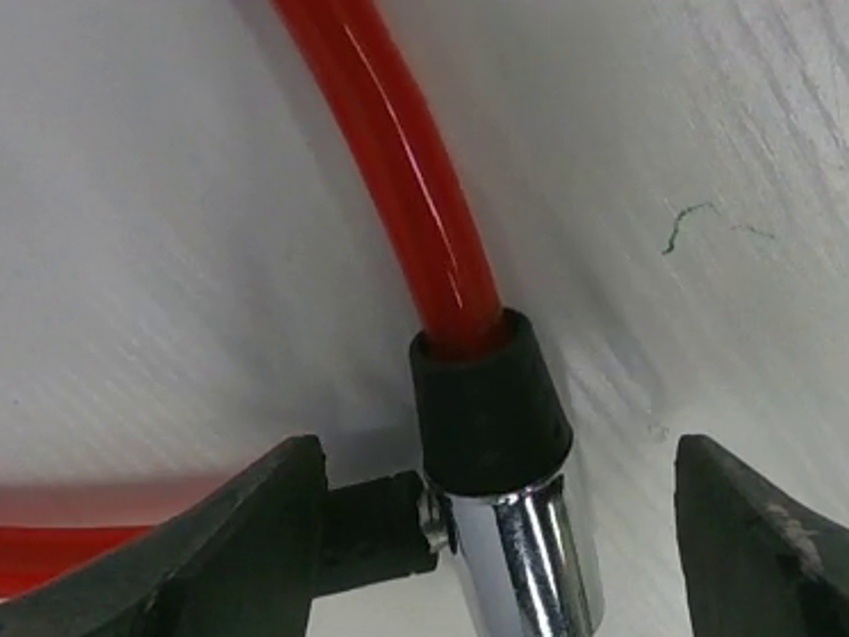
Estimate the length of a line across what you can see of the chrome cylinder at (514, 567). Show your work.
Physical span ≈ 2.3 cm
Opposite edges: (463, 581), (593, 546)
Span in the image = √((593 − 463)² + (581 − 546)²) = 135 px
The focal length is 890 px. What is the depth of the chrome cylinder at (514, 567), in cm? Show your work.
Depth = focal length × physical span / span in the image = 890 × 2.3 / 135 = 15.2 cm
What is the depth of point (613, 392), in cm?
15.5
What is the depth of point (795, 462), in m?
0.16
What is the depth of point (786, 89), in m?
0.13
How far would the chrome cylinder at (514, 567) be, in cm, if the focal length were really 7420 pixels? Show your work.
Depth = focal length × physical span / span in the image = 7420 × 2.3 / 135 = 126.4 cm
